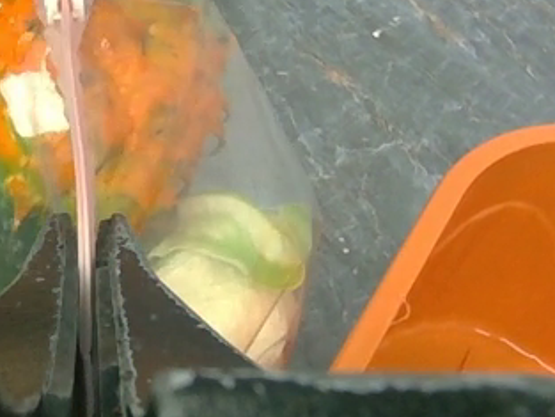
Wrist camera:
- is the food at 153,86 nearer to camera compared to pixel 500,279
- Yes
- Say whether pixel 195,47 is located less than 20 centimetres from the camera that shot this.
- No
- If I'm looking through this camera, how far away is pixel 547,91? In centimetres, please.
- 57.7 centimetres
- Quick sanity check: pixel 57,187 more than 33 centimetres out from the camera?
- No
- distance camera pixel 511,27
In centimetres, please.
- 60.5 centimetres
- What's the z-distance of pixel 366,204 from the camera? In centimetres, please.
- 48.9 centimetres
